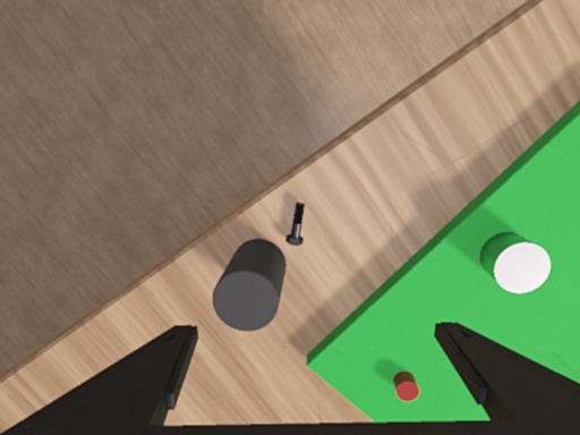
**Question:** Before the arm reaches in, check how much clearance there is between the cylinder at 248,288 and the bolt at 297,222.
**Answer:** ~0.6 cm

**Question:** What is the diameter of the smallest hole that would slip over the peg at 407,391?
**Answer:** ~1.2 cm

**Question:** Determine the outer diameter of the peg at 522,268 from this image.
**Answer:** ~2.3 cm

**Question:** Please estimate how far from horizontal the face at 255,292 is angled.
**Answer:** ~0 deg

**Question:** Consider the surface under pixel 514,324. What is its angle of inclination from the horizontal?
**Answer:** ~0 deg

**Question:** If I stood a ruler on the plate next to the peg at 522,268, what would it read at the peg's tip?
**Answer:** ~1.7 cm

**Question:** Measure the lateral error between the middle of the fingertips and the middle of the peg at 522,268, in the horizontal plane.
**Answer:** ~9.0 cm

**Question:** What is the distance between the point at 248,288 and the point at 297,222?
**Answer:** ~4.6 cm

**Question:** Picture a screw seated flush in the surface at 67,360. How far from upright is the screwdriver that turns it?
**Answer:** ~0 deg

